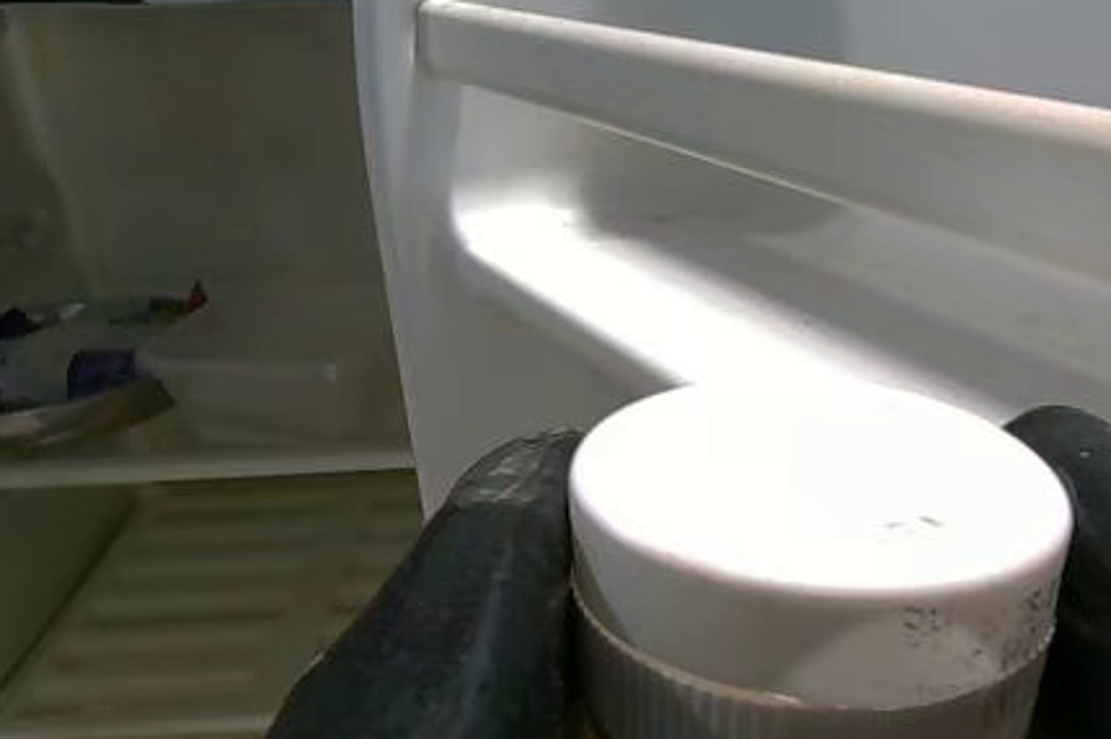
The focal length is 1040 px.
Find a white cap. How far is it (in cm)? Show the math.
Location: (820, 569)
Edges: (581, 609), (1051, 600)
Span in the image = sqrt((1051 - 581)**2 + (609 - 600)**2) = 470 px
Actual span ~ 3.2 cm
Depth = focal length * actual span / span in the image = 1040 * 3.2 / 470 = 7.1 cm
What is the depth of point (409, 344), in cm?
24.8
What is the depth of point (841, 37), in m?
0.224
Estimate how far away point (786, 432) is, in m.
0.086
